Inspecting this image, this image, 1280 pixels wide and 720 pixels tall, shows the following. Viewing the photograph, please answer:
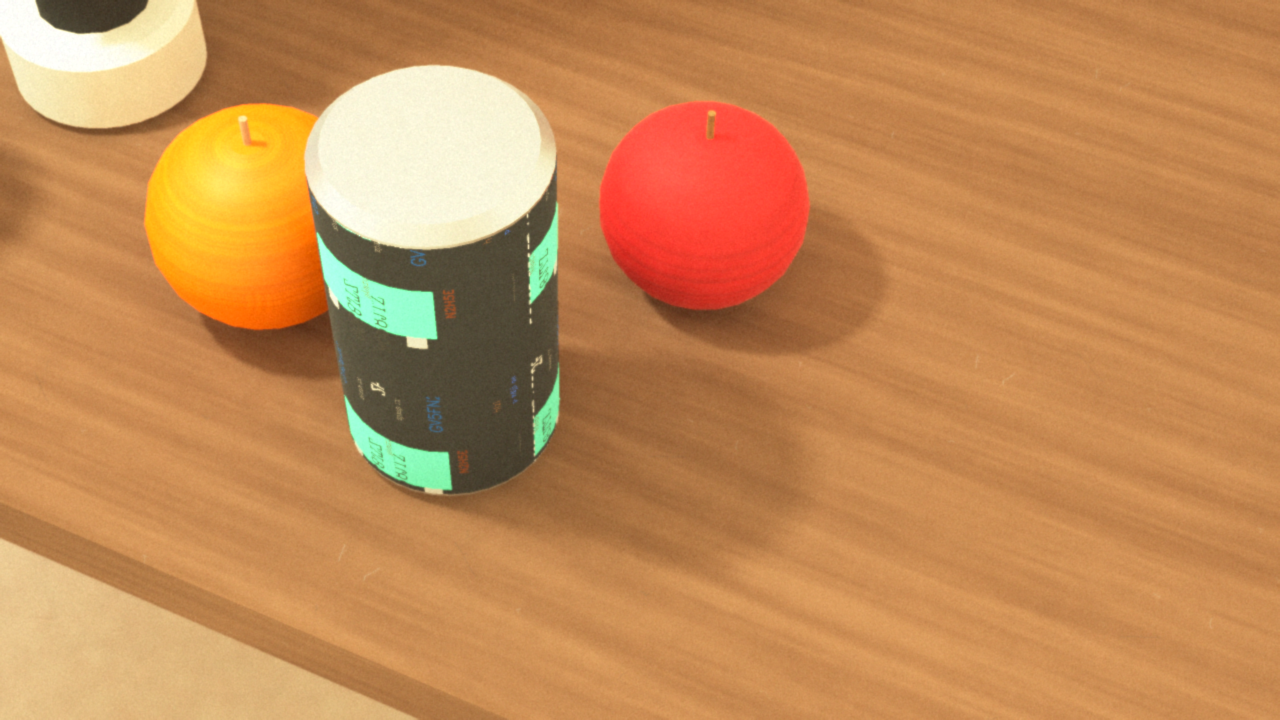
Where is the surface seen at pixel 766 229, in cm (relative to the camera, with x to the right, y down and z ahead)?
(3.9, -4.0, 55.1)

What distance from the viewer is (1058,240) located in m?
0.615

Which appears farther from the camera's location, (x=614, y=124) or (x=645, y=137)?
(x=614, y=124)

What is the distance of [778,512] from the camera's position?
54.3 cm

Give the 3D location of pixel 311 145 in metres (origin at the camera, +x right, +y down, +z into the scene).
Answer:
(-0.086, -0.056, 0.466)

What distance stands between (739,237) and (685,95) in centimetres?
12.2

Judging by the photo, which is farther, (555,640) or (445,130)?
(555,640)

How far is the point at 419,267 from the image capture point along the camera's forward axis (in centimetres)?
45.5

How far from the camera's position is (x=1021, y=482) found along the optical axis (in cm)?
55.3

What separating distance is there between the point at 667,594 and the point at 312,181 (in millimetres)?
162

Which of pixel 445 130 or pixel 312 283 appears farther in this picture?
pixel 312 283

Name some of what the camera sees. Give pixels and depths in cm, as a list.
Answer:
- can (440, 274): 45.7 cm

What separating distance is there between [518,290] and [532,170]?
0.035 m

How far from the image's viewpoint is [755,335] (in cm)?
58.5

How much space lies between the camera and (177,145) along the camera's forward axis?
54.8 centimetres

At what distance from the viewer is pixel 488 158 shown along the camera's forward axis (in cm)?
46.2

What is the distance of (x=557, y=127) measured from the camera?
64.1 centimetres

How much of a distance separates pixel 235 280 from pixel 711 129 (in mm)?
152
